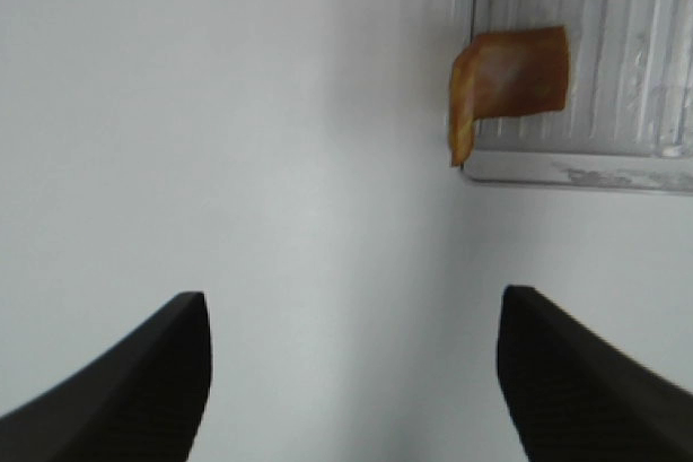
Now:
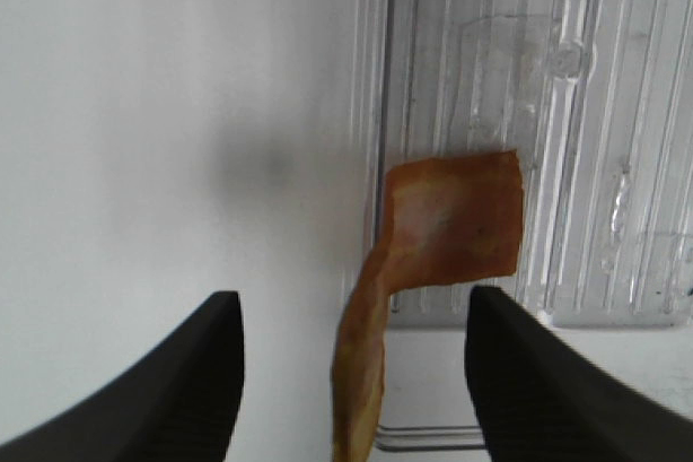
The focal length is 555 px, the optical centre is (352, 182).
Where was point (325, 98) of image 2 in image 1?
out of view
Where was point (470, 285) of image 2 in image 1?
[532, 117]
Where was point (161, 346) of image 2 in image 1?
on the gripper
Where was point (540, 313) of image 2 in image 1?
[582, 144]
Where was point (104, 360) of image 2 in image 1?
[299, 164]
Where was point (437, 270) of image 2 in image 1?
[509, 108]
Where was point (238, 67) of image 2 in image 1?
out of view
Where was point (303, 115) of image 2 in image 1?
[424, 6]
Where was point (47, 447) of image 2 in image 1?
on the gripper
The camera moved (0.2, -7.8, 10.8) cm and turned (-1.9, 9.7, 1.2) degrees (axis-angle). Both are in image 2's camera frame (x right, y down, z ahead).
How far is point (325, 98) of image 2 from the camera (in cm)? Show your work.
Match in image 1: out of view, so can't triangulate
Depth by eye ≈ 17.4 cm
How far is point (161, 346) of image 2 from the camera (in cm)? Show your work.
Match in image 1: it moves with the camera, so can't triangulate
Depth by eye ≈ 9.2 cm
